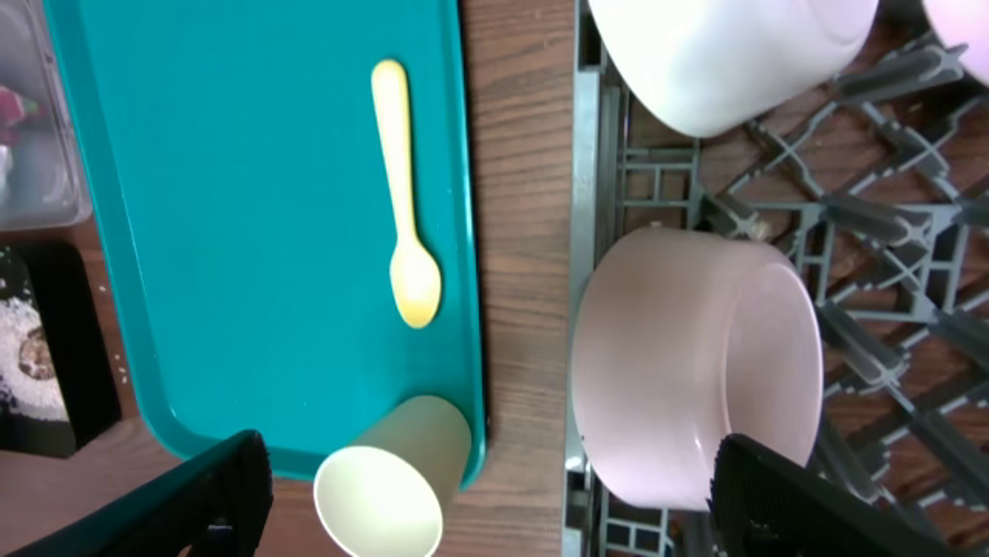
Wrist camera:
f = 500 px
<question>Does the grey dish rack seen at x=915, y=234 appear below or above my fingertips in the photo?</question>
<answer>The grey dish rack seen at x=915, y=234 appears above the fingertips in the photo.</answer>
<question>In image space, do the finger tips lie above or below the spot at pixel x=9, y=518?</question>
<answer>The finger tips appear above the spot at pixel x=9, y=518 in the picture.</answer>
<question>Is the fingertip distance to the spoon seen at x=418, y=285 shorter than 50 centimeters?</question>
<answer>Yes</answer>
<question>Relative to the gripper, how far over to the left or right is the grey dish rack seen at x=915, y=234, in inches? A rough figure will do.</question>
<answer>That's 5 inches to the right.</answer>
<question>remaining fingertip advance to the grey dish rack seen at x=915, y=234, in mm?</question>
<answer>Estimated 83 millimeters.</answer>
